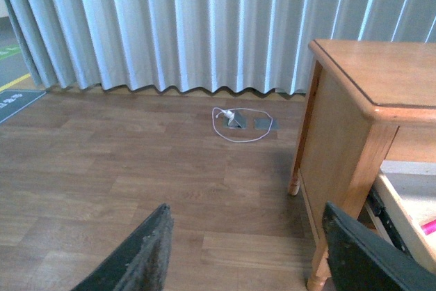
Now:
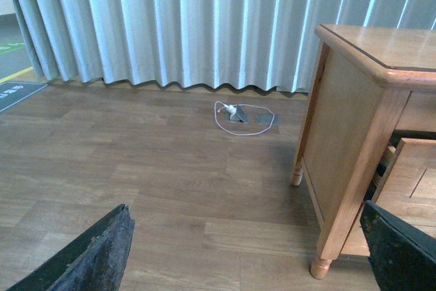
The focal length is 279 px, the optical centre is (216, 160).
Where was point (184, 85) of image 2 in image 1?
[182, 89]
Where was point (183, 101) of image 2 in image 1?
[182, 106]
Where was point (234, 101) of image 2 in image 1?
[232, 105]
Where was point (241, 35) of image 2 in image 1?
[238, 38]
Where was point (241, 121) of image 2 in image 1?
[239, 127]
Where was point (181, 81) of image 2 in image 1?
[178, 85]
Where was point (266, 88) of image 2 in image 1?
[264, 91]
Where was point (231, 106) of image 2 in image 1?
[229, 111]
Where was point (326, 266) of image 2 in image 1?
[321, 283]
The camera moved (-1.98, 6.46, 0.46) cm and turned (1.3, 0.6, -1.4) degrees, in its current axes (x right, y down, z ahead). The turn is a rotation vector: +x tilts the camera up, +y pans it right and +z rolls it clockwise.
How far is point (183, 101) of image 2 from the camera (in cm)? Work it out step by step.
Match in image 1: (182, 106)
Lens distortion: small
Corrected for the turn = (182, 106) rotated by (-1.3, -0.6, 1.4) degrees = (180, 112)
Shift in y = 112 - 101 = 11 px
Pixels from centre = 112 - 160 = -48 px
Depth = (focal length * move down - pixels from centre * move ahead) / shift = (279 * 6.46 - (-48) * 0.46) / 11 = (1802.34 - (-22.08)) / 11 = 1824.42 / 11 = 165.9 cm
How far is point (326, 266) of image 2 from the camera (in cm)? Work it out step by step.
Match in image 1: (321, 283)
Lens distortion: small
Corrected for the turn = (321, 283) rotated by (-1.3, -0.6, 1.4) degrees = (316, 293)
Shift in y = 293 - 266 = 27 px
Pixels from centre = 293 - 160 = 133 px
Depth = (focal length * move down - pixels from centre * move ahead) / shift = (279 * 6.46 - 133 * 0.46) / 27 = (1802.34 - 61.18) / 27 = 1741.16 / 27 = 64.5 cm
